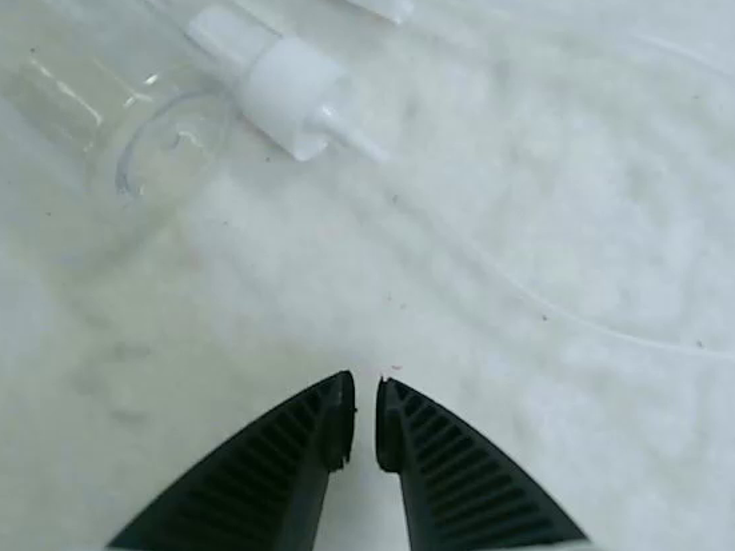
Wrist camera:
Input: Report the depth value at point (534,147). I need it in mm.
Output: Its depth is about 149 millimeters.
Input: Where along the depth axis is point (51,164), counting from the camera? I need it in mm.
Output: I'd say 157 millimeters.
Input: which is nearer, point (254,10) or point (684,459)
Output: Point (684,459) is closer to the camera.
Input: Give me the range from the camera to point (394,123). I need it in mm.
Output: The camera is 153 millimeters from point (394,123).
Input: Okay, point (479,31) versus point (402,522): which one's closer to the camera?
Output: Point (402,522), by the look of it.
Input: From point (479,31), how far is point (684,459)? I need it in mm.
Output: 115 millimeters
